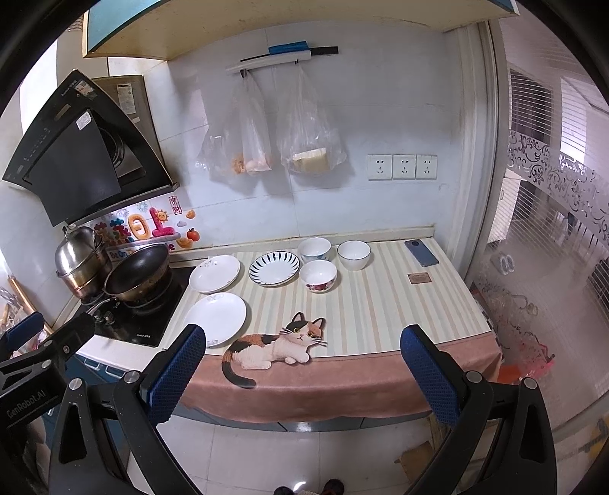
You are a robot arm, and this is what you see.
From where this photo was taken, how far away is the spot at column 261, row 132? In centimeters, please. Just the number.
57.8
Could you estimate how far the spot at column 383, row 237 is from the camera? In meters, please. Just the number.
0.864
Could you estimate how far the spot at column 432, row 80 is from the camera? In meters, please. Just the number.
0.494
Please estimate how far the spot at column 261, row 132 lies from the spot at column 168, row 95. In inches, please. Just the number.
15.2
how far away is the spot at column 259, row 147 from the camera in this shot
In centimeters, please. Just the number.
58.9
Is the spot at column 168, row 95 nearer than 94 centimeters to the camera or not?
yes
